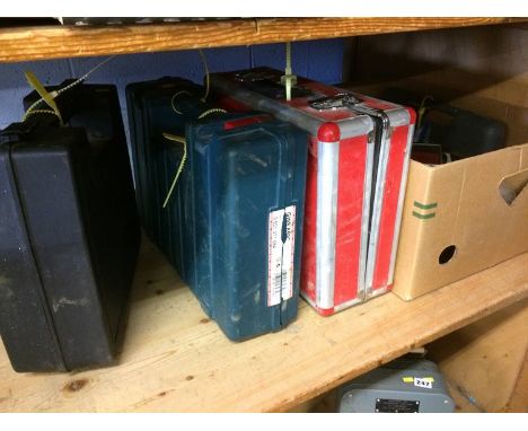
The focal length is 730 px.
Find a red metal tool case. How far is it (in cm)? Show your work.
Position in the image: (340, 181)
Edge pixels: (306, 79), (376, 293)
Span in pixels = sqrt((376 - 306)^2 + (293 - 79)^2) = 225 px
Actual span: about 34.9 cm
Distance from the camera = focal length * actual span / span in pixels = 730 * 34.9 / 225 = 113.2 cm
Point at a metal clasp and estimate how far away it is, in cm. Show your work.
Position in the image: (335, 102)
Edge pixels: (310, 105), (359, 98)
Span in pixels = sqrt((359 - 310)^2 + (105 - 98)^2) = 49 px
Actual span: about 7.6 cm
Distance from the camera = focal length * actual span / span in pixels = 730 * 7.6 / 49 = 113.2 cm
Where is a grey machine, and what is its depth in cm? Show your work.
Position in the image: (397, 389)
Edge pixels: (337, 395), (445, 386)
Span in pixels = sqrt((445 - 337)^2 + (395 - 386)^2) = 108 px
Actual span: about 20.9 cm
Distance from the camera = focal length * actual span / span in pixels = 730 * 20.9 / 108 = 141.3 cm
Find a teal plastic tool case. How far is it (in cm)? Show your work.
Position in the image: (226, 204)
Edge pixels: (174, 80), (278, 328)
Span in pixels = sqrt((278 - 174)^2 + (328 - 80)^2) = 269 px
Actual span: about 39.7 cm
Distance from the camera = focal length * actual span / span in pixels = 730 * 39.7 / 269 = 107.7 cm
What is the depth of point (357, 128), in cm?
104.8
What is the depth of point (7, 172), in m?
0.919
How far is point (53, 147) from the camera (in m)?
0.922
